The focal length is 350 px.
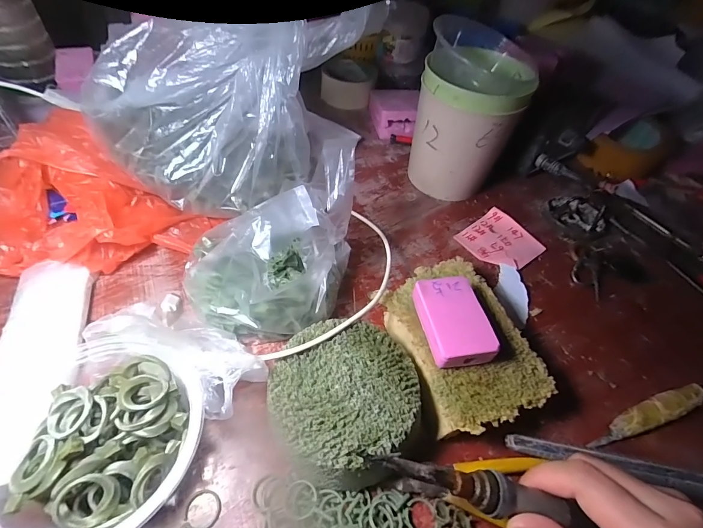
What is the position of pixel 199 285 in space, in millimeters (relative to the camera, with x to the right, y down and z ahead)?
(-121, 17, 281)

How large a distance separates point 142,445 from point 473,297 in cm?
24.6

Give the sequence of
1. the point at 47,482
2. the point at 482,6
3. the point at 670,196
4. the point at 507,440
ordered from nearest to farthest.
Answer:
the point at 47,482 < the point at 507,440 < the point at 670,196 < the point at 482,6

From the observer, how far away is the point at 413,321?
0.28 metres

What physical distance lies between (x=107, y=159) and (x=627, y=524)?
0.48 m

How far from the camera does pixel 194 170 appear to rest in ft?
1.14

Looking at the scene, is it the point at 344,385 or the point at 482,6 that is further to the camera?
the point at 482,6

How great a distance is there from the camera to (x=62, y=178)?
1.107 ft

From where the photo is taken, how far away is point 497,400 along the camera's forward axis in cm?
24.7

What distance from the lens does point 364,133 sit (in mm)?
513

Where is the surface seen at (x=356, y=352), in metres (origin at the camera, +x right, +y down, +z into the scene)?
(0.003, 0.063, 0.251)

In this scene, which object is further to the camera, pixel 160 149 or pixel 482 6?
pixel 482 6

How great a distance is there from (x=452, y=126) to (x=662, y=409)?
0.31 metres

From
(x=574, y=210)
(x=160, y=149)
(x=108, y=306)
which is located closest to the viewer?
(x=108, y=306)

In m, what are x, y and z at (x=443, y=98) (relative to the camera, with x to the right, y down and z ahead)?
(0.091, -0.164, 0.349)

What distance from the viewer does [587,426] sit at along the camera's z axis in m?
0.28

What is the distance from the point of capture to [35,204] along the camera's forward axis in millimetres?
343

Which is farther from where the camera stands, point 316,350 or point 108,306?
point 108,306

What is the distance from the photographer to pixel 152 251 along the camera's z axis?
1.153 feet

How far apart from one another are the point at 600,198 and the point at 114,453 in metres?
0.52

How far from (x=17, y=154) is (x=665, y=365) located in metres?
0.61

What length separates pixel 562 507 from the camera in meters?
0.20

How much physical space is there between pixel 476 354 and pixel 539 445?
8.7 cm
